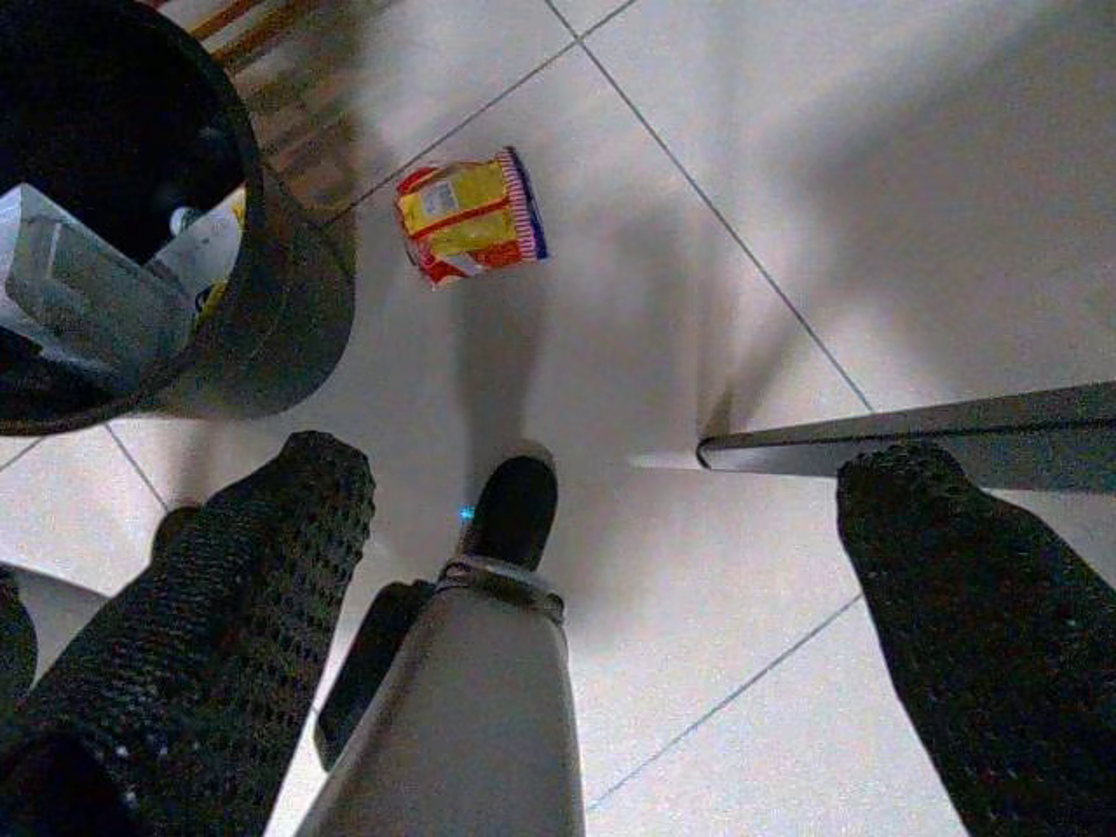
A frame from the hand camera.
> More than 5.7 inches wide: is that true of the packet @ (x=469, y=213)? Write 1 for yes and 0 for no.
0
> whats closer to the camera the bin @ (x=262, y=295) or the packet @ (x=469, y=213)
The bin.
